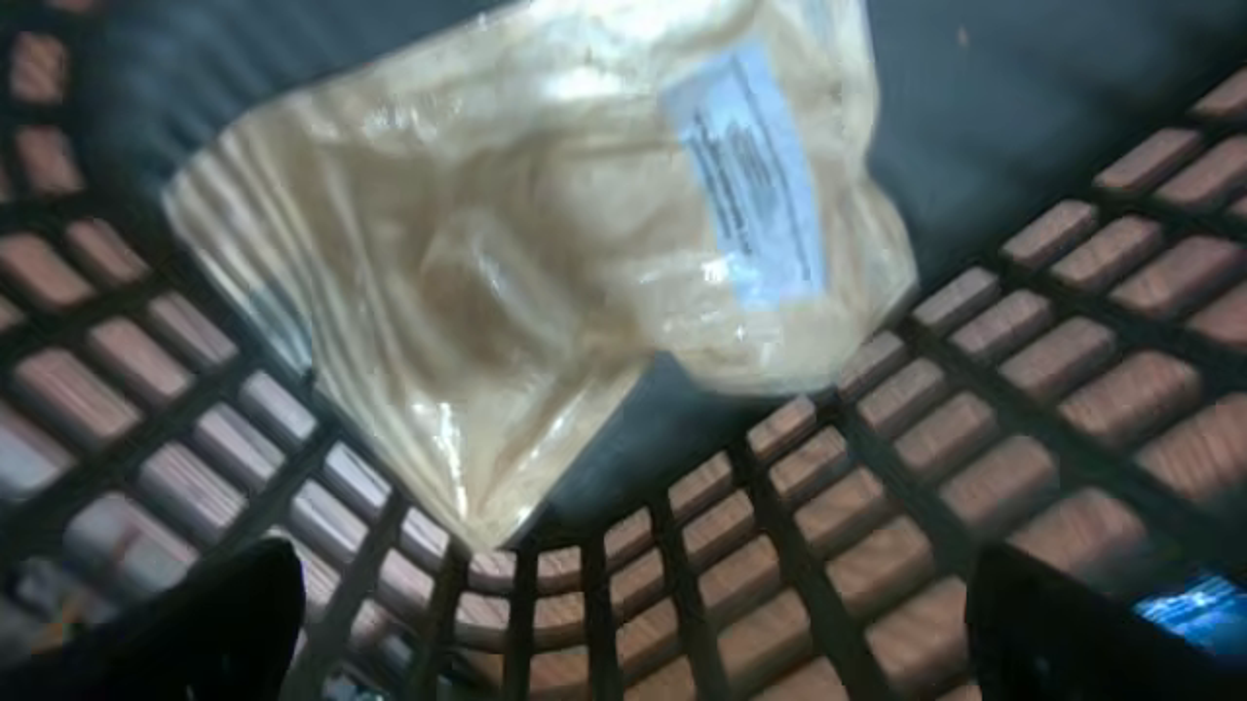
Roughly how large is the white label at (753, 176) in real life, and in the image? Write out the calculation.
Physical size ≈ 7.5 cm
Opposite edges: (708, 61), (800, 297)
Apparent size = √((800 − 708)² + (297 − 61)²) = 253 px
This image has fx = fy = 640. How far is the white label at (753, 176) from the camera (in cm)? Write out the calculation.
Distance from the camera = focal length × physical size ÷ apparent size = 640 × 7.5 ÷ 253 = 19.0 cm
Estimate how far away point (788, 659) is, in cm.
16.0
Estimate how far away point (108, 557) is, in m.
0.141
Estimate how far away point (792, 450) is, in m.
0.210
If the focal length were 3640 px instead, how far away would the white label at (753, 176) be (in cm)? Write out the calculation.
Distance from the camera = focal length × physical size ÷ apparent size = 3640 × 7.5 ÷ 253 = 107.9 cm
